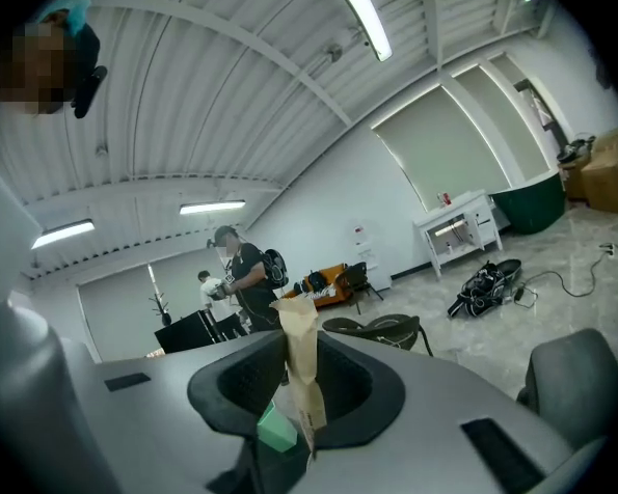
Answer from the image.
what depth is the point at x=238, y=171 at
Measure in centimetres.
The depth is 242.5 centimetres.
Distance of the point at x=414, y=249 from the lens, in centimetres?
237.9 centimetres or so.
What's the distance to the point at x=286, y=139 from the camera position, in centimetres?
229.2 centimetres from the camera.
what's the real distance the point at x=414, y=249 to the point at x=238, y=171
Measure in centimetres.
The distance is about 326.9 centimetres.
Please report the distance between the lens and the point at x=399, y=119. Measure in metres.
Maybe 2.099 metres.
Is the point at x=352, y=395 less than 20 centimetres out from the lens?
yes
